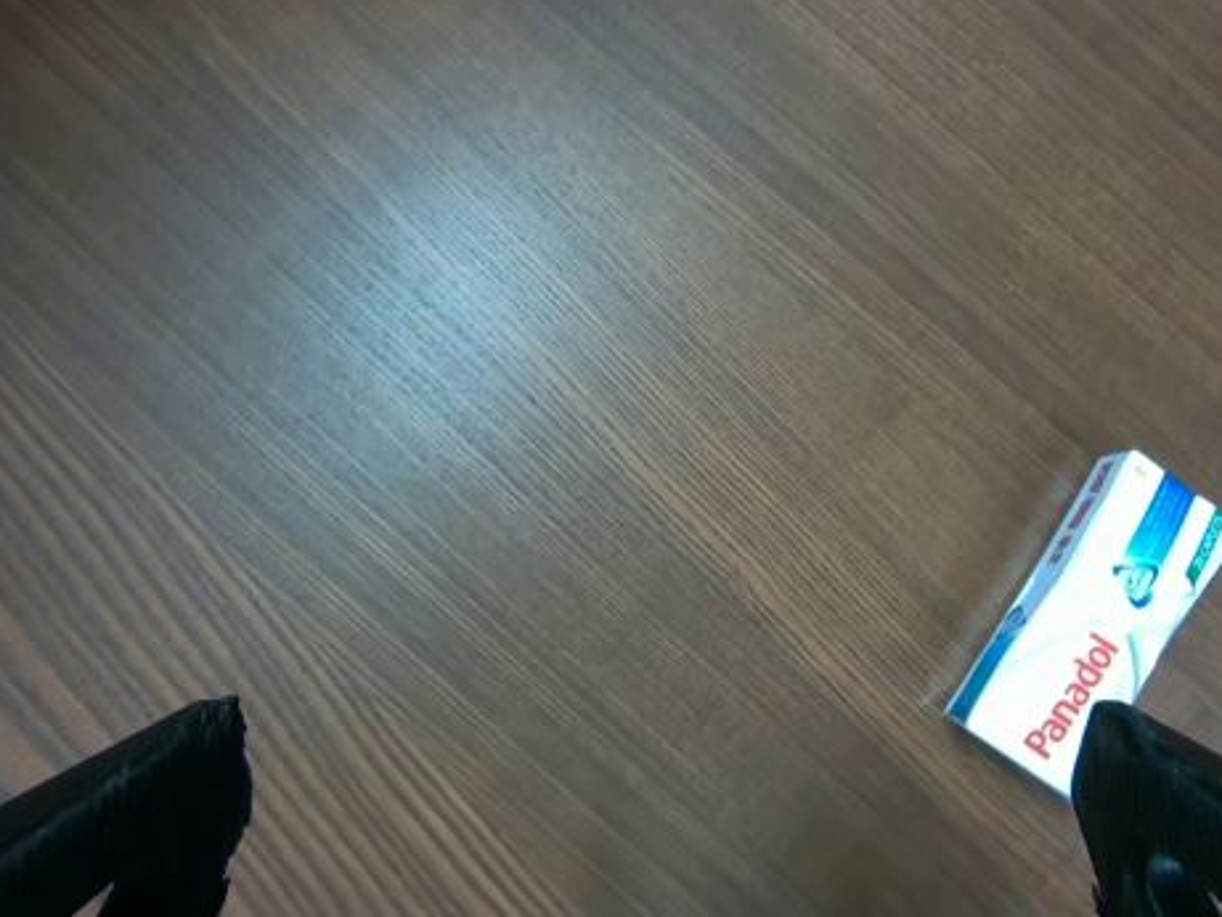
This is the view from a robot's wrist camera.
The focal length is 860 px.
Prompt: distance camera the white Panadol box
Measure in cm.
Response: 31 cm

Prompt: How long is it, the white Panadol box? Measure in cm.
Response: 12 cm

